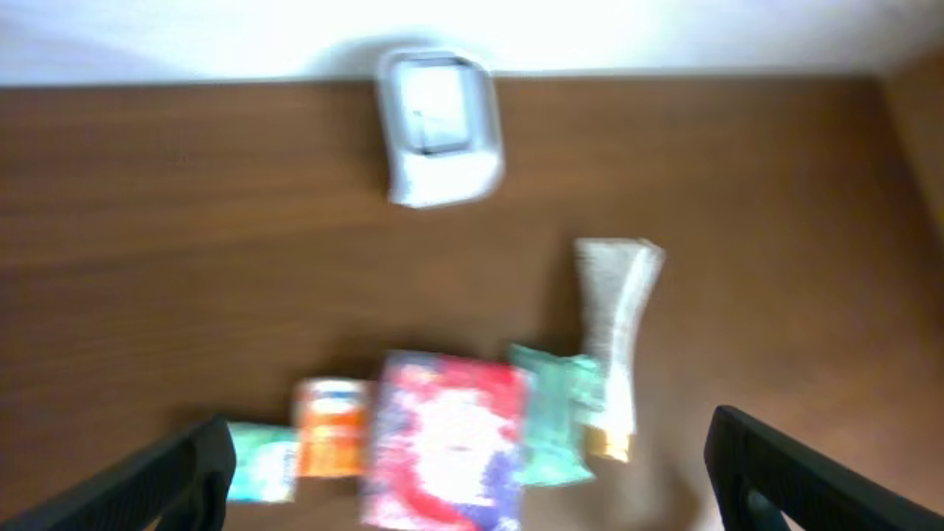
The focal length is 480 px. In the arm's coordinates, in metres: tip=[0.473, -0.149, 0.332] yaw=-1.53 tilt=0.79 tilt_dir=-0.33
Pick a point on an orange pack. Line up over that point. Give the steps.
Orange pack: pixel (332, 397)
Going straight down, the gripper lands at: (337, 404)
Gap right in the image ≈ -0.004 m
Gap up in the image ≈ 0.006 m
Image right, in the arm's axes = (cos(yaw), sin(yaw)) = (cos(-1.53), sin(-1.53)) = (0.041, -0.999)
Image up, in the arm's axes = (-sin(yaw), cos(yaw)) = (0.999, 0.041)
Move = gap right · image right + gap up · image up = -0.004 · (0.041, -0.999) + 0.006 · (0.999, 0.041) = (0.006, 0.004) m
Goal = tip + move = (0.473, -0.149) + (0.006, 0.004) = (0.479, -0.145) m
Distance to move = √(0.006² + 0.004²) = 0.007 m
Lined up before moving (within 0.02 m)? 0.007 < 0.02, so yes
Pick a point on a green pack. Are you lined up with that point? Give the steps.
Green pack: pixel (565, 376)
Going straight down, the gripper lands at: (337, 404)
Gap right in the image ≈ 0.206 m
Gap up in the image ≈ 0.027 m
Image right, in the arm's axes = (cos(yaw), sin(yaw)) = (cos(-1.53), sin(-1.53)) = (0.041, -0.999)
Image up, in the arm's axes = (-sin(yaw), cos(yaw)) = (0.999, 0.041)
Move = gap right · image right + gap up · image up = 0.206 · (0.041, -0.999) + 0.027 · (0.999, 0.041) = (0.035, -0.205) m
Goal = tip + move = (0.473, -0.149) + (0.035, -0.205) = (0.508, -0.354) m
Distance to move = √(0.035² + (-0.205)²) = 0.208 m
Lined up (within 0.02 m)? 0.208 ≥ 0.02, so no
